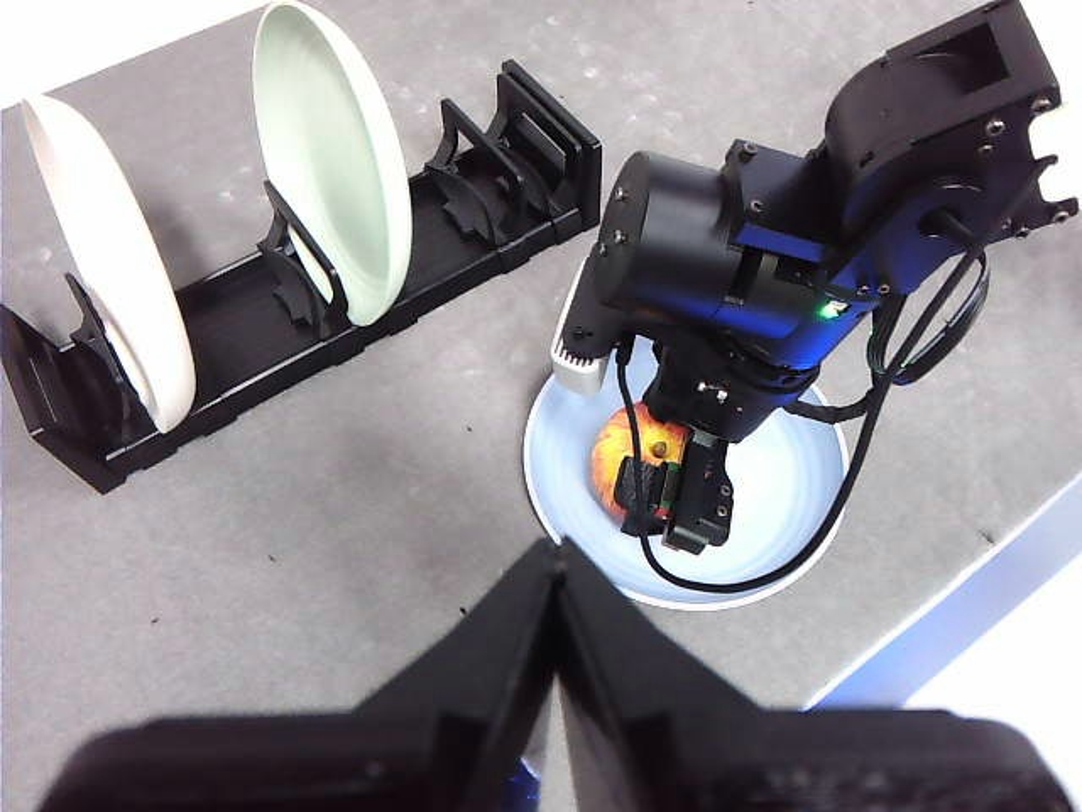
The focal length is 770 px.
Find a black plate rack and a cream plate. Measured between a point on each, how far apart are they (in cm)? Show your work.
Black plate rack: pixel (423, 269), depth ≈ 58.1 cm
Cream plate: pixel (102, 256), depth ≈ 36.8 cm
Difference across the image ≈ 12.1 cm
Depth difference = 58.1 − 36.8 = 21.3 cm
Total distance = √(difference across the image² + depth difference²) = √(12.1² + 21.3²) = 24.5 cm
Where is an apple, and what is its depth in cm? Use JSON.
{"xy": [614, 460], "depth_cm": 45.8}
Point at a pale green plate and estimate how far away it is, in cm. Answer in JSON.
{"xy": [332, 151], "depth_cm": 51.7}
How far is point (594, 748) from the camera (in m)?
0.088
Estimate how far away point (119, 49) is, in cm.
72.9
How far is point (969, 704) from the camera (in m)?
0.423
